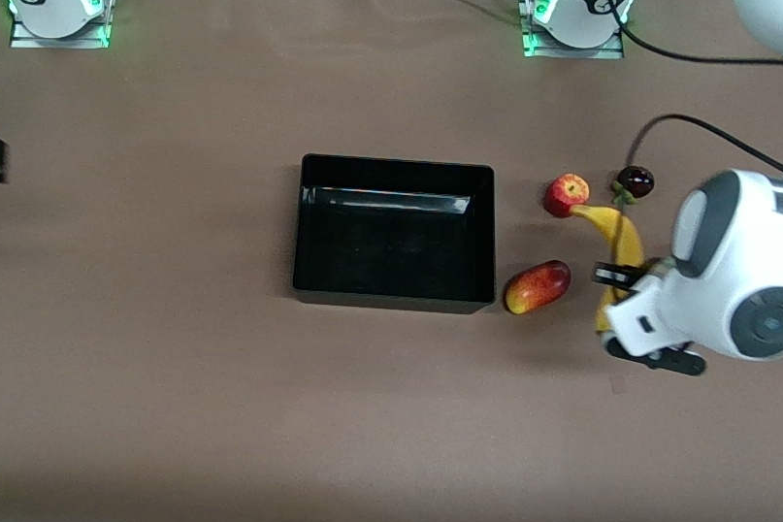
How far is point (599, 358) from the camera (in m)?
1.06
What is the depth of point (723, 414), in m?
1.03
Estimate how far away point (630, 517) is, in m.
0.98
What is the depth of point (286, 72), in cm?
122.7
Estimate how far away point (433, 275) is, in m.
1.10
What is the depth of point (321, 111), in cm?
121.3
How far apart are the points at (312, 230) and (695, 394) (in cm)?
69.1
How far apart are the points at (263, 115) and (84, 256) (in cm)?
42.0
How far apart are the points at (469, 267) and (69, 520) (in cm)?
76.8
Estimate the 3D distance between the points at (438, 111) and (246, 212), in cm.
41.7
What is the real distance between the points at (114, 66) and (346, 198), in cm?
53.1
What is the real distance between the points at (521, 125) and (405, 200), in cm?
27.6
